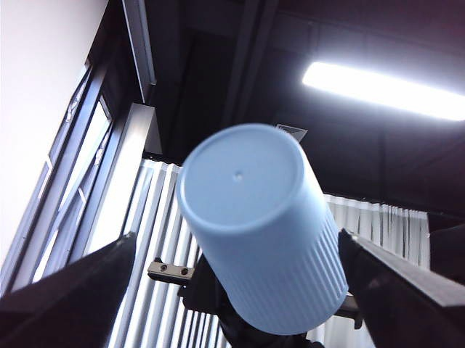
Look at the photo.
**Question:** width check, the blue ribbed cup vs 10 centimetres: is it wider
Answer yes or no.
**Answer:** no

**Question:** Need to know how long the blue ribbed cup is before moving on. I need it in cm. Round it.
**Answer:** 11 centimetres

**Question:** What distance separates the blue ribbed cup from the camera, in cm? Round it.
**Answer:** 13 centimetres

